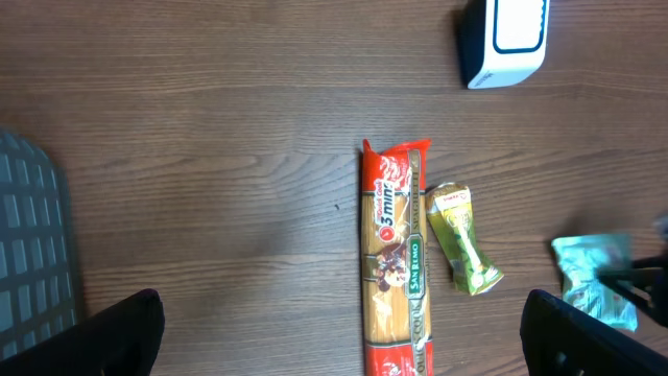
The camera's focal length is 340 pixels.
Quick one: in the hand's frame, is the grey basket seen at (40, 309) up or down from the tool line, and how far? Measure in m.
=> Move 0.143 m down.
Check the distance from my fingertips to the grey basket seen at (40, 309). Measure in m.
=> My estimate: 0.317 m.
